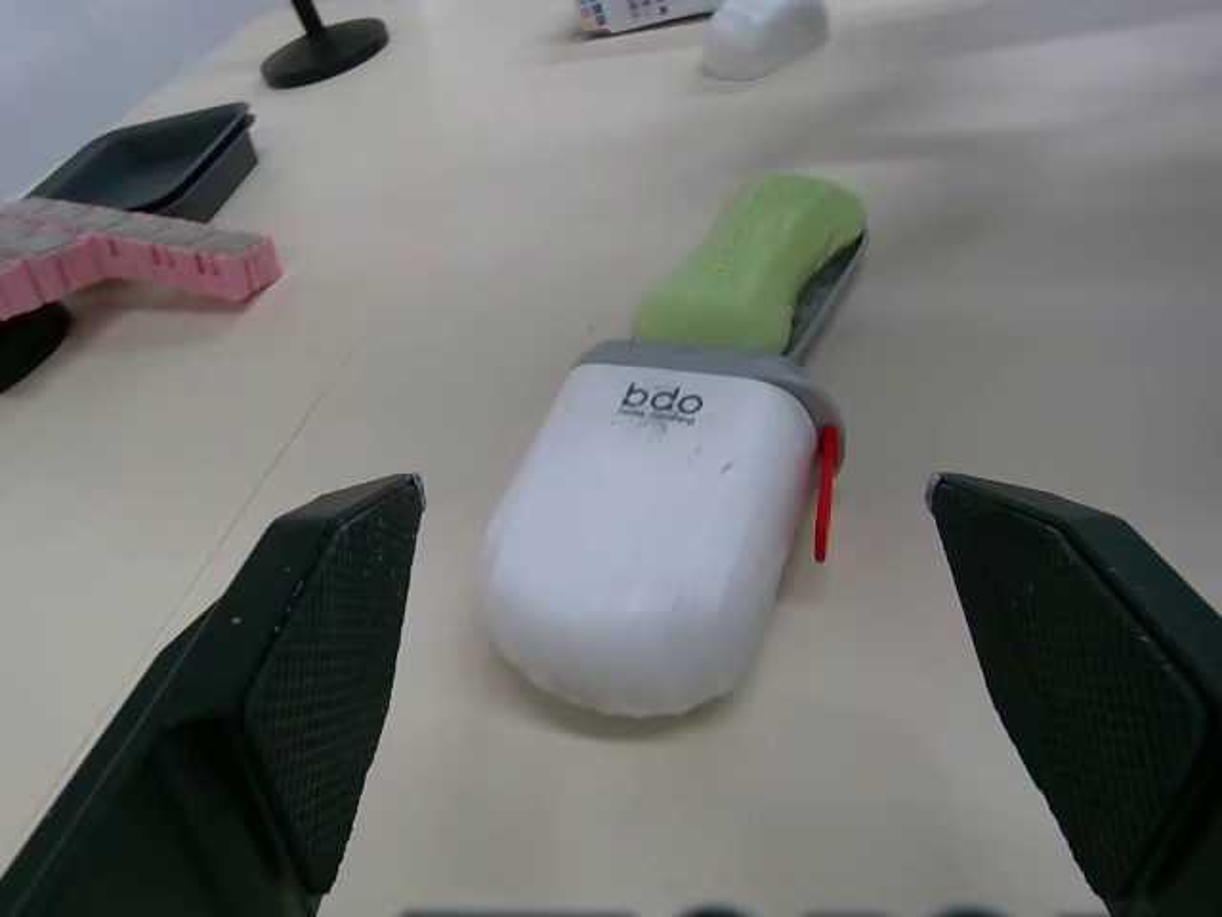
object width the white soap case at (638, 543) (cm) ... 6.3
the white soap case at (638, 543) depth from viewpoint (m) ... 0.154
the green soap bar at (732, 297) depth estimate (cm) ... 21.1
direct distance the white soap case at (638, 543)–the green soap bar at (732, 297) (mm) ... 89
